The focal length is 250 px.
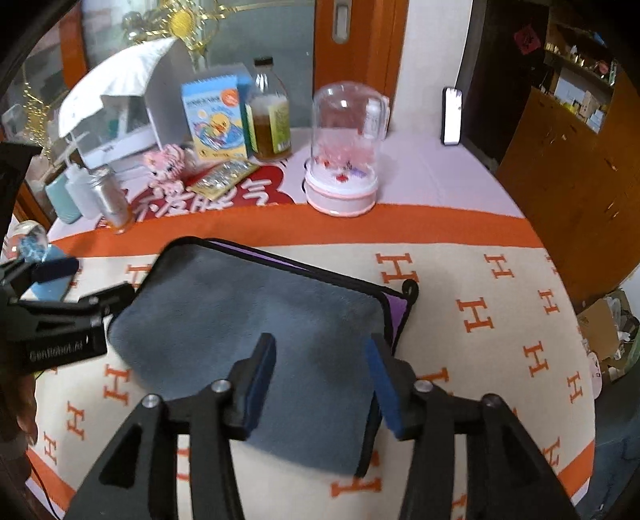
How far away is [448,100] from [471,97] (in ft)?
8.847

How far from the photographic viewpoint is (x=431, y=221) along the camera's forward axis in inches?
13.42

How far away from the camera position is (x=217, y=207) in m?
0.348

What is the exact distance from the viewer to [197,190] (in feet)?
1.197

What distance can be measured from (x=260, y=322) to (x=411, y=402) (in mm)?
189

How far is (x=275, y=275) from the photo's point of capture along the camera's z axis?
26.6 centimetres

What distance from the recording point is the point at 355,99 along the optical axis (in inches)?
8.72

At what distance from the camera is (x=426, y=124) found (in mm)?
515

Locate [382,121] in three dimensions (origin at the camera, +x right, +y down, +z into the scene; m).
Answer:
(0.076, -0.188, 0.250)

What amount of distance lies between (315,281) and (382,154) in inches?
13.49

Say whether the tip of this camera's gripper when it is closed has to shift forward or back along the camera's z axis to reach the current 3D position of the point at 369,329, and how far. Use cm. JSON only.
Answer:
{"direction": "forward", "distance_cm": 10.0}

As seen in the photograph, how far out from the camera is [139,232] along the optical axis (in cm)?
31.7

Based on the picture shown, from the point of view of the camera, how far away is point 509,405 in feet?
0.621

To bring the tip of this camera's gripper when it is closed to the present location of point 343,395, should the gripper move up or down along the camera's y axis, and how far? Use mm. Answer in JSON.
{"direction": "down", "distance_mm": 68}

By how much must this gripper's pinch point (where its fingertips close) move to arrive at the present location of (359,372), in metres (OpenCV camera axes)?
(0.034, 0.051, 0.078)

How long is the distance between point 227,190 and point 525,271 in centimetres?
51.0

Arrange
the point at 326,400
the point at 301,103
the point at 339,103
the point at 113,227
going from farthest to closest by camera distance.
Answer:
1. the point at 301,103
2. the point at 113,227
3. the point at 339,103
4. the point at 326,400

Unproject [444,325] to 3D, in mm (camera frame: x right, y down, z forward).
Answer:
(140, 57, 249)

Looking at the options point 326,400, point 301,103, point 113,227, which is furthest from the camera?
point 301,103

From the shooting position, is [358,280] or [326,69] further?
[326,69]

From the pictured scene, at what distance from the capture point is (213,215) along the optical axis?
0.334m

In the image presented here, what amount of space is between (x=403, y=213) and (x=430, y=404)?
324 millimetres

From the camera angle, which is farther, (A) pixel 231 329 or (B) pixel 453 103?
(B) pixel 453 103

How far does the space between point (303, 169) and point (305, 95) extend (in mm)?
266

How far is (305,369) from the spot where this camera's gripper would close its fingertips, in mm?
95

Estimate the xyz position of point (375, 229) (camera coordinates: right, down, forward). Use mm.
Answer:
(74, -63, 326)
